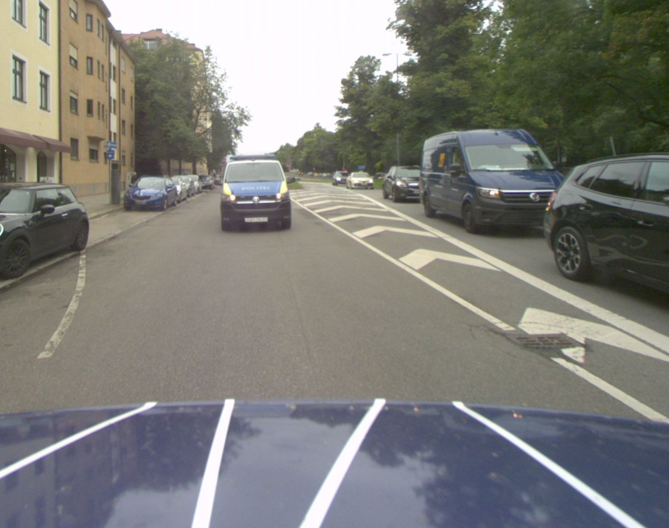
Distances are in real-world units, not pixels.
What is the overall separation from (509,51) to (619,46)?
6.91 m

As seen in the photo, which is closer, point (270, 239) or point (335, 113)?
point (270, 239)

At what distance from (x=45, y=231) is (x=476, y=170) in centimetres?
1032

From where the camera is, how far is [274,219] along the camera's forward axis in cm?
1163

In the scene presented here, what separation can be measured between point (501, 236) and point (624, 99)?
11.9 m

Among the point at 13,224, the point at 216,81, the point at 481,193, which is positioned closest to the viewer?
the point at 13,224

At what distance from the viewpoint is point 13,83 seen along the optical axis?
622 inches

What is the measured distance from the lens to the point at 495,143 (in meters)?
11.8

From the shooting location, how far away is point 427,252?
30.9ft

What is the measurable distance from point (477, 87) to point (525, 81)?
55.5ft

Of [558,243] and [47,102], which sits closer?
[558,243]

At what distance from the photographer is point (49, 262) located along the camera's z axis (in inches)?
290

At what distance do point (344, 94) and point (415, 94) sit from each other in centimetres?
2124

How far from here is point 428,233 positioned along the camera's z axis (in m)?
12.1

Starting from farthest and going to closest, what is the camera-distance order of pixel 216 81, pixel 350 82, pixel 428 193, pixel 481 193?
pixel 350 82 > pixel 216 81 > pixel 428 193 > pixel 481 193

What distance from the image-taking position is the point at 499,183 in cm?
1073

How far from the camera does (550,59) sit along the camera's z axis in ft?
57.1

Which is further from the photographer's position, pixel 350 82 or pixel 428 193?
pixel 350 82

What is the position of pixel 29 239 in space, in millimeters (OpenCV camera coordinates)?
(-4869, -303, 6325)

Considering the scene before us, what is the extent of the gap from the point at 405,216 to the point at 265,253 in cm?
811

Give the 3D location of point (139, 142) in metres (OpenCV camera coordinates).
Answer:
(-22.78, -13.76, 47.32)

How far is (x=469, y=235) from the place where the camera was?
11.3 meters

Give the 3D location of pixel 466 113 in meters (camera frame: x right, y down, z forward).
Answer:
(8.86, -10.49, 32.33)
